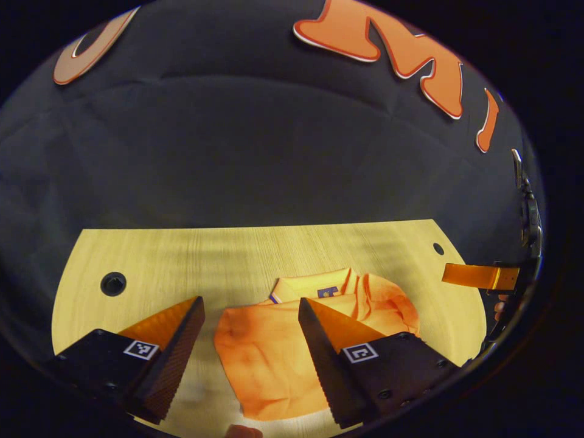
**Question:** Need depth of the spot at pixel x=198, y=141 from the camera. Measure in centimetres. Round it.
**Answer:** Looks like 22 centimetres.

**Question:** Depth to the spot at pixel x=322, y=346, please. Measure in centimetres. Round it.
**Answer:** I'd estimate 9 centimetres.

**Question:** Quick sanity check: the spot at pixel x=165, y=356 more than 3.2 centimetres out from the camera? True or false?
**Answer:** true

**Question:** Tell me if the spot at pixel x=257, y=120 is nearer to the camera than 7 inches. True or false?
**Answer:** false

